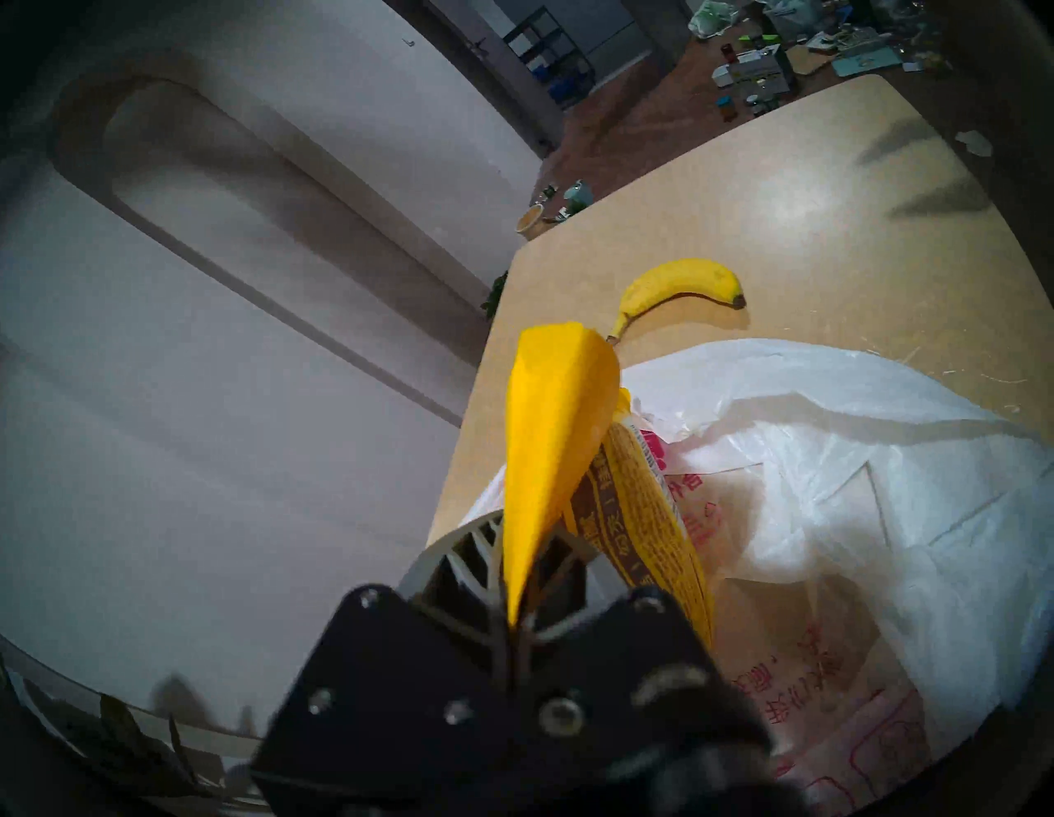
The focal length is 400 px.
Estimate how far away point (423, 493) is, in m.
1.543
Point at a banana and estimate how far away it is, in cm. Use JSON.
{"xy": [689, 276], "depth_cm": 35.7}
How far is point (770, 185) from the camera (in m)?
0.373
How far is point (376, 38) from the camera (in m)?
2.335
